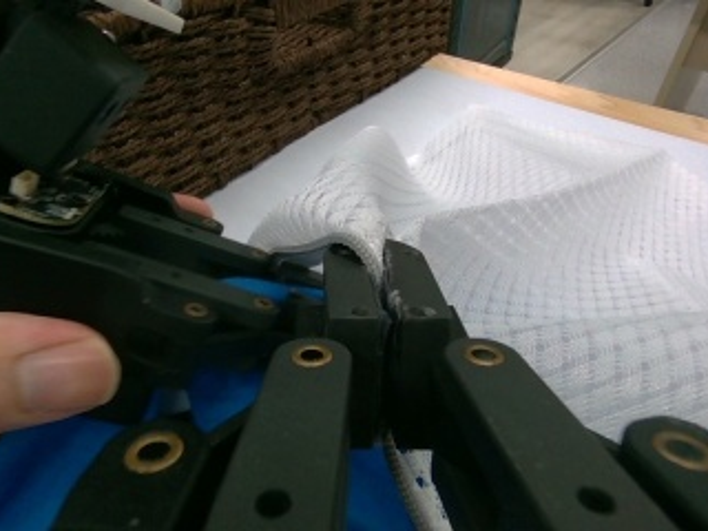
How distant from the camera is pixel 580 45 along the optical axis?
2.16 metres

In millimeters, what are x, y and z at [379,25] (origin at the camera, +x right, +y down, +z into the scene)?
(19, -185, 369)

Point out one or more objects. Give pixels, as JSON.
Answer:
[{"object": "blue cloth", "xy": [16, 490]}]

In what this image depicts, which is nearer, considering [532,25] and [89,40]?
[89,40]

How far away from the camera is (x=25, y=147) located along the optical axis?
0.08 metres

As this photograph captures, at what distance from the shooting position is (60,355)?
79 mm

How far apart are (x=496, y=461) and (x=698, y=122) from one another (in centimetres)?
42.2

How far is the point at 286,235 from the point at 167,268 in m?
0.04

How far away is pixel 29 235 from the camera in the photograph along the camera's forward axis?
3.33 inches

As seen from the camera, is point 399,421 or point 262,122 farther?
point 262,122

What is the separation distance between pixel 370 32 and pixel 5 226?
0.34 m

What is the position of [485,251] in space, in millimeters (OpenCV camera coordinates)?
(66, -7, 244)

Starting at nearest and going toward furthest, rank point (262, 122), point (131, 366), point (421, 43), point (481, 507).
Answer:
point (481, 507)
point (131, 366)
point (262, 122)
point (421, 43)

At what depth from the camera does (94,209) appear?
0.10 metres

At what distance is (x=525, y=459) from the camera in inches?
2.49

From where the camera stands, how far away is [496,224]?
0.831 ft

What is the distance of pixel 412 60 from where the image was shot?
0.42 m

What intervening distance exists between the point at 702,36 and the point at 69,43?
1.37 m
